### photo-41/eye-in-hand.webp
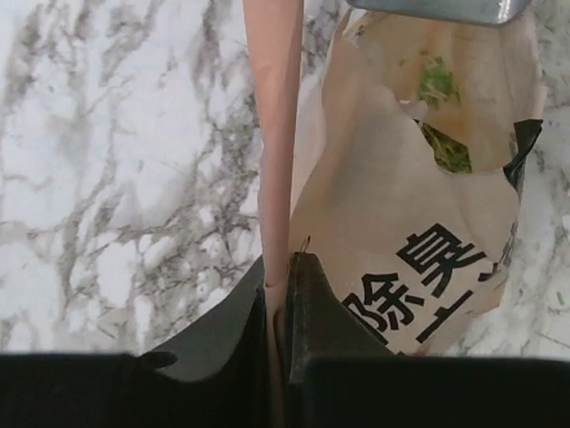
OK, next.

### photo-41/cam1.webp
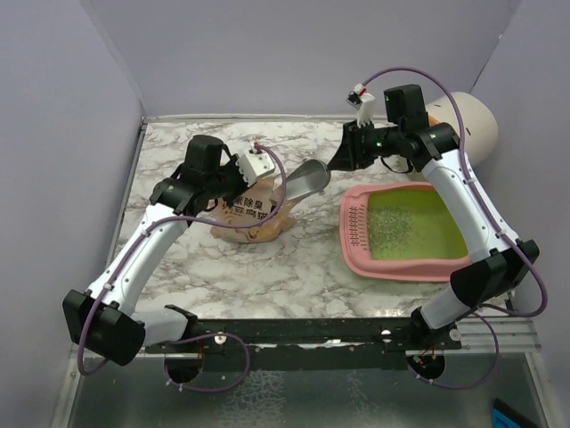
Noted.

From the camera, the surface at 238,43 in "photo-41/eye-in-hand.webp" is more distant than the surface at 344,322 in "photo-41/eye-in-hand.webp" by 29 cm.
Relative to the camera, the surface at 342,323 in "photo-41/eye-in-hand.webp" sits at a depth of 9 cm.
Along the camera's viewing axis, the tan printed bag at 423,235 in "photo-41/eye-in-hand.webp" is 16 cm out.
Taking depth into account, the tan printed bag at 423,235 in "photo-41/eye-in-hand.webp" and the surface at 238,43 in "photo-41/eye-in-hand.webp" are 27 cm apart.
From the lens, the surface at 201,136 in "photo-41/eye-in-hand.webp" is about 40 cm away.
